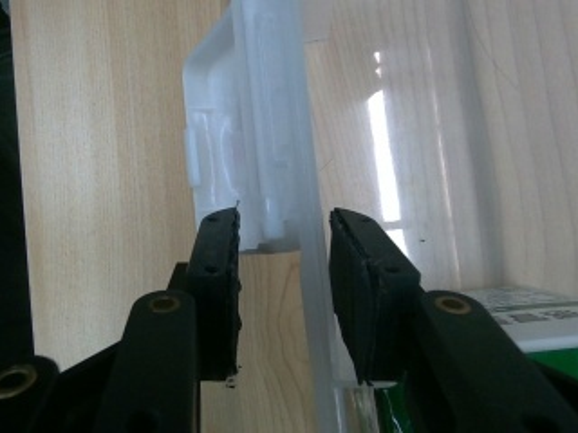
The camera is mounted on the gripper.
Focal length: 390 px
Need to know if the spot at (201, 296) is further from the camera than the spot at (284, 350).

No.

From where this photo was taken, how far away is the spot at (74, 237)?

18.1 cm.

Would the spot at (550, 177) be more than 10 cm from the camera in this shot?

Yes.

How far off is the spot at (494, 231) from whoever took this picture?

17.8 cm.

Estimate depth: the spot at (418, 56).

18.3 cm.

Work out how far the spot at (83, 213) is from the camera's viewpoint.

18.2 cm.

